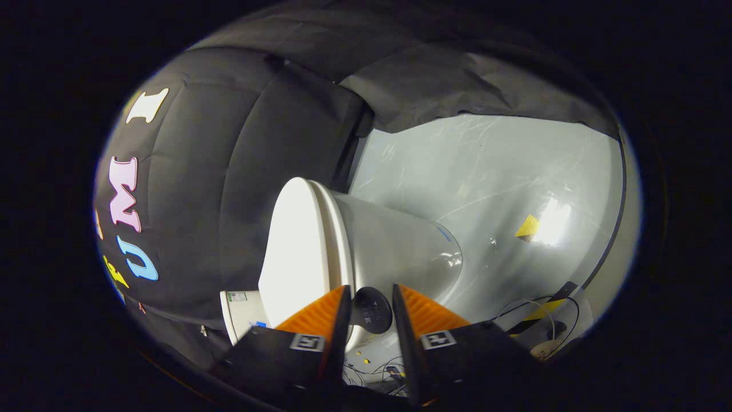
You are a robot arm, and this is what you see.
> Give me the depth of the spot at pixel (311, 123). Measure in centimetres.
63.3 centimeters
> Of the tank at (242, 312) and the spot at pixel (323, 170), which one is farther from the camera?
the spot at pixel (323, 170)
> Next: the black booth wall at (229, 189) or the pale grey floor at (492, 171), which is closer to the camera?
the pale grey floor
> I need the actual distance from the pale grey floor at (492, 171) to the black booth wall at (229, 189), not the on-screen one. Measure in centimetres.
87.4 centimeters
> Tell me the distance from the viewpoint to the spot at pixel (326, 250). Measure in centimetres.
19.7 centimeters
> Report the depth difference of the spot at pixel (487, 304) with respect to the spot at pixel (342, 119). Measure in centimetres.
-31.9 centimeters
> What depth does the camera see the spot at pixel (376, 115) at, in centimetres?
79.2 centimeters
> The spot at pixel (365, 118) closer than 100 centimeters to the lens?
yes
